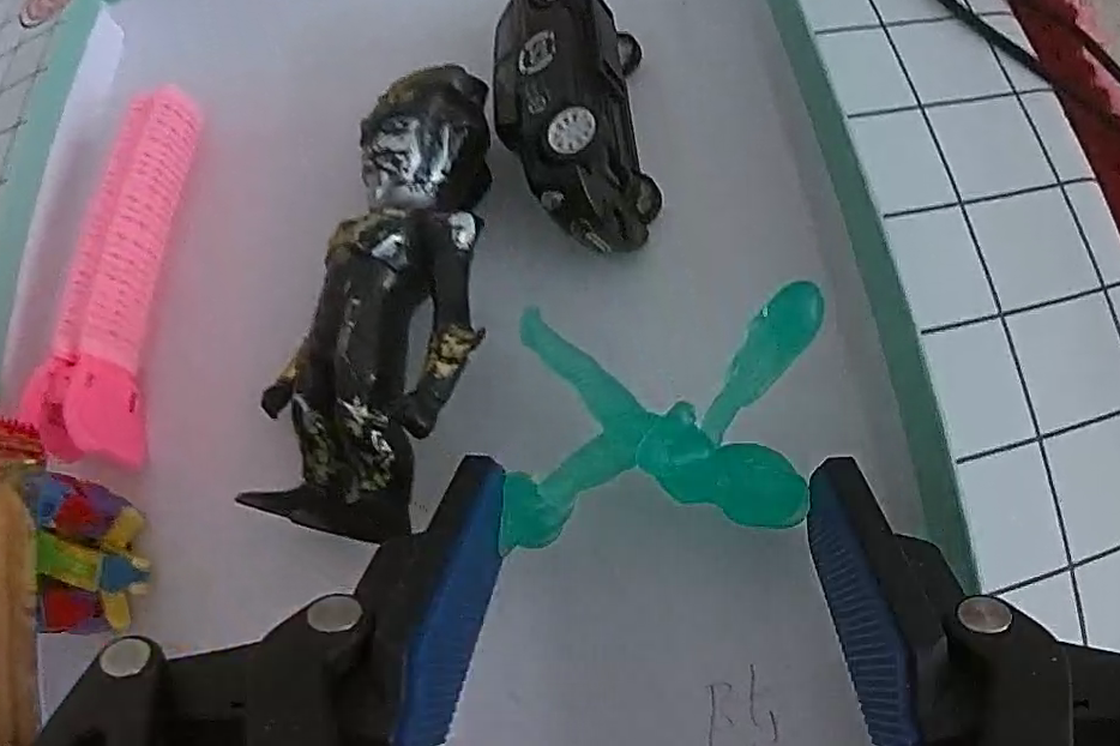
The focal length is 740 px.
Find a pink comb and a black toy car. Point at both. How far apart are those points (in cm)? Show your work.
Pink comb: at (80, 399), depth ~ 13.2 cm
Black toy car: at (560, 96), depth ~ 14.5 cm
Gap across the image ~ 13.1 cm
Depth gap = 14.5 - 13.2 = 1.3 cm
Total distance = sqrt(gap across the image**2 + depth gap**2) = sqrt(13.1**2 + 1.3**2) = 13.2 cm
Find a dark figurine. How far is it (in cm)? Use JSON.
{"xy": [347, 389], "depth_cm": 12.5}
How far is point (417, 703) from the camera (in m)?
0.068
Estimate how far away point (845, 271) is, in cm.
15.2
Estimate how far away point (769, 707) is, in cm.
12.2
